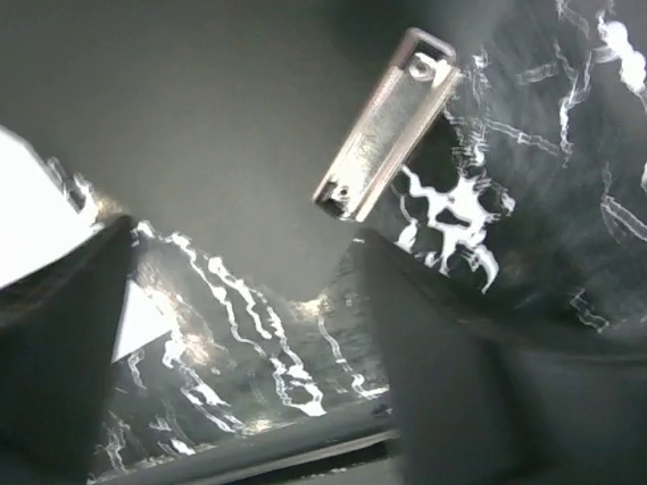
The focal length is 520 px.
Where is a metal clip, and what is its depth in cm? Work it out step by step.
Location: (386, 122)
Edges: (339, 218), (441, 41)
Span in the image = sqrt((441 - 339)**2 + (218 - 41)**2) = 204 px
Physical span ~ 10.1 cm
Depth = focal length * physical span / span in the image = 520 * 10.1 / 204 = 25.7 cm
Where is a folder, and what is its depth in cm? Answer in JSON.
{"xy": [153, 48], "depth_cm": 26.6}
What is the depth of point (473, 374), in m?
0.07
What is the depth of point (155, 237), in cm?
30.5
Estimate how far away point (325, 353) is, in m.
0.31
